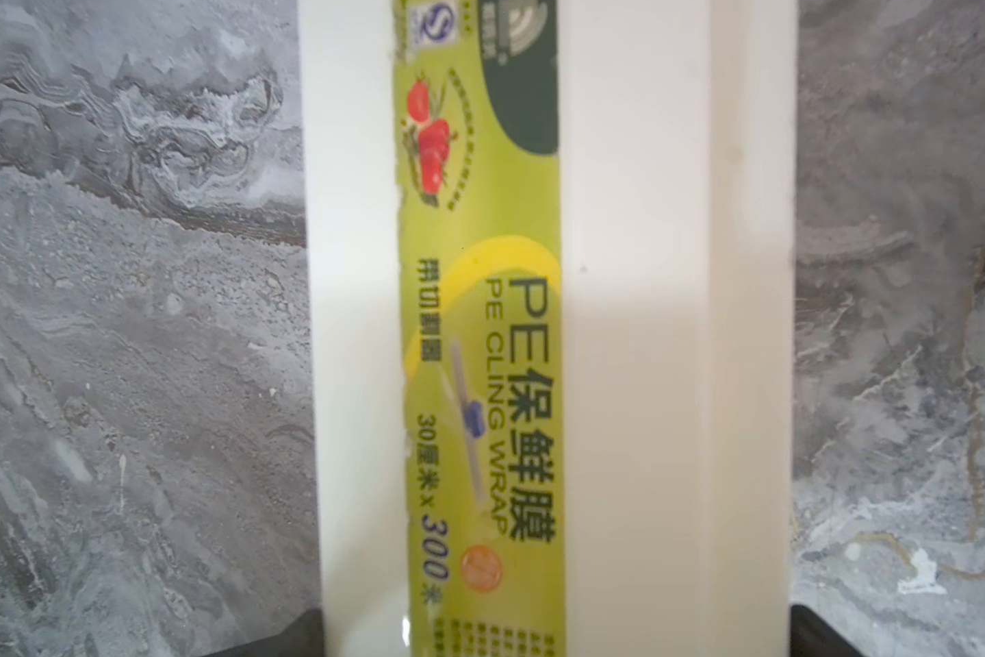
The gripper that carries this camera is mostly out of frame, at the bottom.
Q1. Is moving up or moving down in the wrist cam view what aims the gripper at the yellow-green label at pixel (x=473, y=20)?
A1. Up.

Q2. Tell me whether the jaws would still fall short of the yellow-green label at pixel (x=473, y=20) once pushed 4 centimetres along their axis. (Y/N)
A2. N.

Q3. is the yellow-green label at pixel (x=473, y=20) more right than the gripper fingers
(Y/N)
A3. N.

